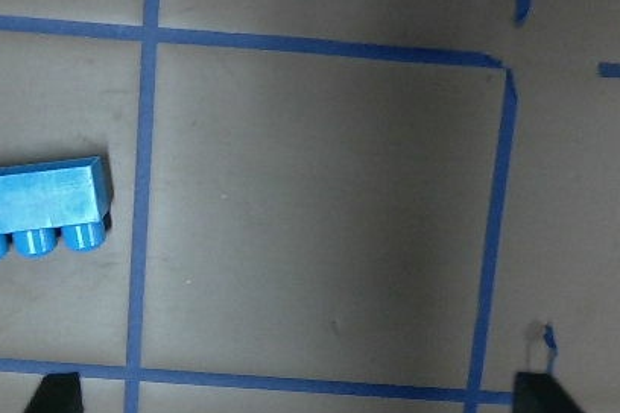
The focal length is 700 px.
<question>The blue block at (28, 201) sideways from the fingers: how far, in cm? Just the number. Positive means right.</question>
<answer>-15</answer>
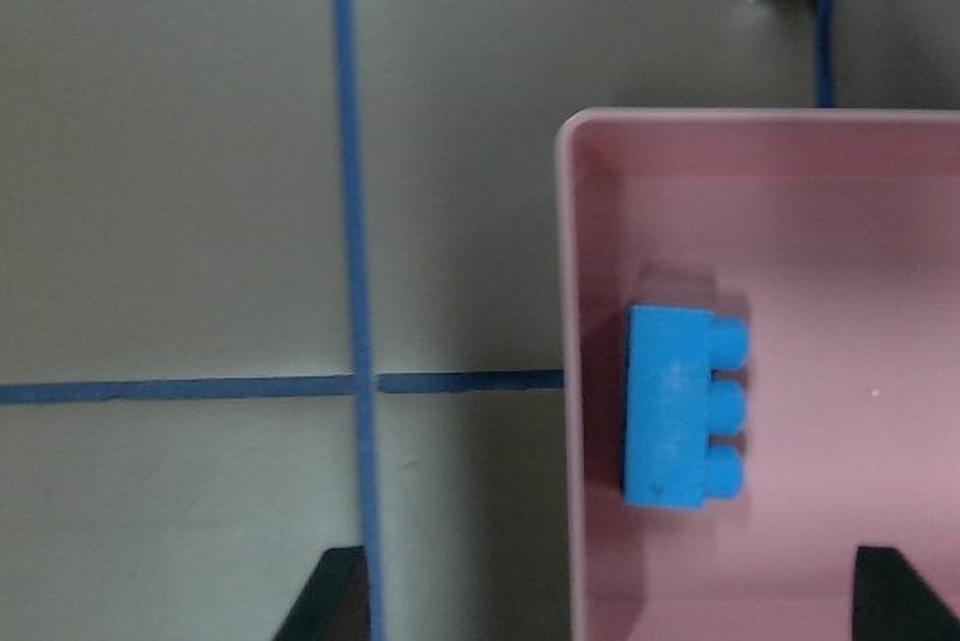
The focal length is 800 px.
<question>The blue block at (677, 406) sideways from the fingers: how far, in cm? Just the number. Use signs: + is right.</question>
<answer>4</answer>
